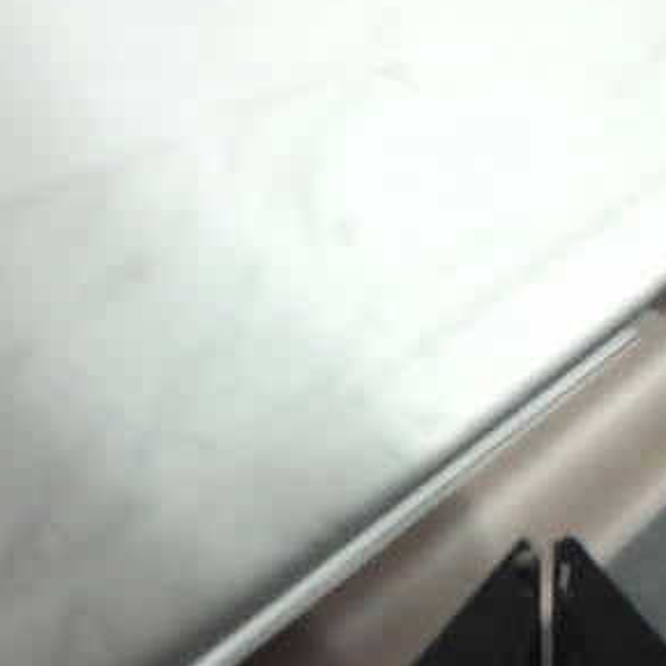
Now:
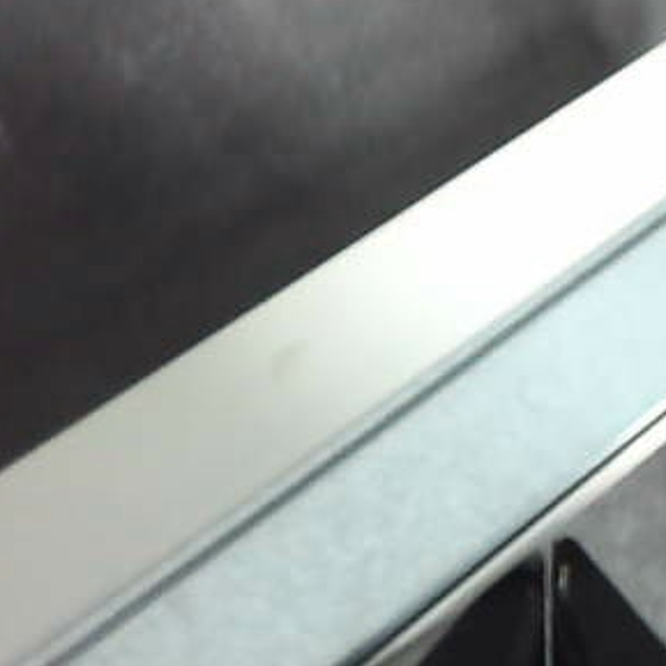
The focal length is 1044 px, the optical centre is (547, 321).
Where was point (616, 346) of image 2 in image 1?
out of view
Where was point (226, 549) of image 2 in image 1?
out of view
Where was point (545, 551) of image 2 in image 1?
on the gripper
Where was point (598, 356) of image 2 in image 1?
out of view
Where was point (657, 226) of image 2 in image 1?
out of view
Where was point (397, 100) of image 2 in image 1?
out of view
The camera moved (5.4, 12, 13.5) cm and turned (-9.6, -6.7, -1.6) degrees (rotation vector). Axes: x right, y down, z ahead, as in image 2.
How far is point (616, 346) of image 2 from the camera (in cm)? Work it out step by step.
Match in image 1: out of view, so can't triangulate
Estimated depth ≈ 12.0 cm
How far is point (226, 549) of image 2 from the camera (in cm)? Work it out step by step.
Match in image 1: out of view, so can't triangulate
Estimated depth ≈ 10.8 cm
